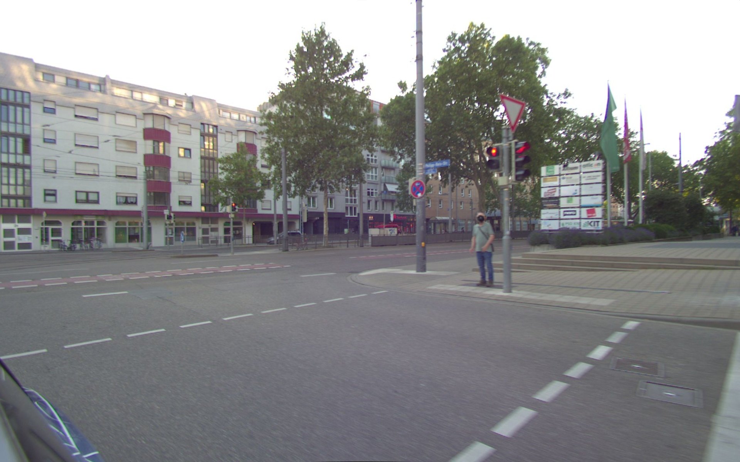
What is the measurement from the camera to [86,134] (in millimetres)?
38717

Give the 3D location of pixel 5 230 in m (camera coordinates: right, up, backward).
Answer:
(-32.18, -0.11, -34.52)

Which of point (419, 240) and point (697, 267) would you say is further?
point (419, 240)

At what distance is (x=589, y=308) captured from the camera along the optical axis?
657 cm

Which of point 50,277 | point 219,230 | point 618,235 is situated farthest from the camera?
point 219,230

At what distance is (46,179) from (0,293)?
34.4m

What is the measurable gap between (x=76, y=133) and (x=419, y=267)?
39.5 meters

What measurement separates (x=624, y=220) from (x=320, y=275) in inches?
797

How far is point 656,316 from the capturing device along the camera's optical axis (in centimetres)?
575

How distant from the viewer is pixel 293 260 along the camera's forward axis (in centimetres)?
1963

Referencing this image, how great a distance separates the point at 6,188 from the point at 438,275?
1637 inches

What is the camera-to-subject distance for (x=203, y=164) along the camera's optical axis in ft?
153

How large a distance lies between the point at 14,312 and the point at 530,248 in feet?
59.8

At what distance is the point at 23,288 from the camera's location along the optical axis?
34.3ft

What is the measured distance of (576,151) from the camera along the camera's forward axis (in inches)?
2205

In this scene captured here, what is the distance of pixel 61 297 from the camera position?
9168 millimetres

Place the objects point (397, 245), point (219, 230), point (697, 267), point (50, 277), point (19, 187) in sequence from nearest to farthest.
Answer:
point (697, 267) → point (50, 277) → point (397, 245) → point (19, 187) → point (219, 230)

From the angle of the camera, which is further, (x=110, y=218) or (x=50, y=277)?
(x=110, y=218)

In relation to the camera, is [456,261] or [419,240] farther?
[419,240]

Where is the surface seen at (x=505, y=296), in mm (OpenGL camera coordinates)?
(2929, -1350, -7978)

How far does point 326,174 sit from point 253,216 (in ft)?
90.6

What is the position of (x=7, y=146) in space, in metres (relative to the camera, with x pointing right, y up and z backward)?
(-32.26, 7.27, -34.75)

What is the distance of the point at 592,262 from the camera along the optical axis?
10.8 meters
